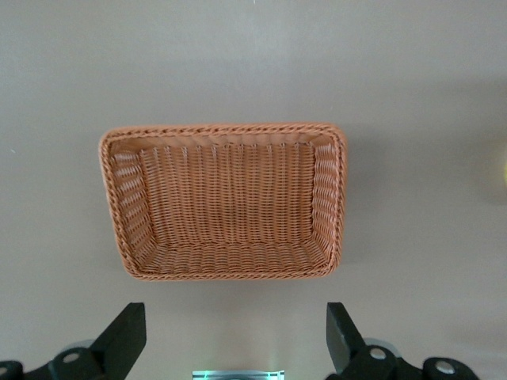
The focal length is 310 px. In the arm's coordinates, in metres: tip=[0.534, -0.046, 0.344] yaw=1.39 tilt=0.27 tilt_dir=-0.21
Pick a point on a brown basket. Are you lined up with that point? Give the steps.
Brown basket: pixel (215, 201)
Where the gripper would land: (250, 157)
Error right in the image ≈ -0.058 m
Error up in the image ≈ -0.073 m
Image right, in the arm's axes = (cos(yaw), sin(yaw)) = (cos(1.39), sin(1.39)) = (0.180, 0.984)
Image up, in the arm's axes = (-sin(yaw), cos(yaw)) = (-0.984, 0.180)
Move = error right × image right + error up × image up = -0.058 × (0.180, 0.984) + (-0.073) × (-0.984, 0.180) = (0.061, -0.070) m
Goal = tip + move = (0.534, -0.046) + (0.061, -0.070) = (0.595, -0.116) m
Length of the move = √(0.061² + (-0.070)²) = 0.093 m
Lined up (within 0.02 m)? 0.093 ≥ 0.02, so no
